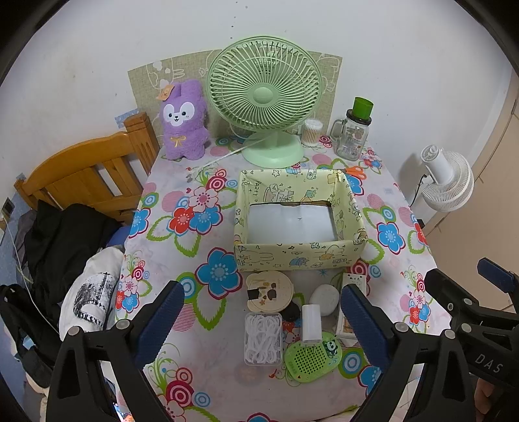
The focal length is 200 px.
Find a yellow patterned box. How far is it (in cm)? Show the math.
Pixel: (260, 186)
Edge pixels: (299, 172), (301, 269)
Apparent size = sqrt((301 - 299)^2 + (269 - 172)^2) = 97 px
True size: about 17.5 cm
Distance = focal length * true size / apparent size = 200 * 17.5 / 97 = 36.1 cm
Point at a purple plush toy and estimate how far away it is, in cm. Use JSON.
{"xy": [182, 112], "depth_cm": 42.5}
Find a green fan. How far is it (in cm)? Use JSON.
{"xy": [263, 82], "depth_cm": 27.9}
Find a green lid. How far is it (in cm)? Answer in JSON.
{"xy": [363, 107], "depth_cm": 39.4}
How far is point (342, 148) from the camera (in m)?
0.511
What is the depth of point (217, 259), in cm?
36.2
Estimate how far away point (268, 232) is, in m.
0.387
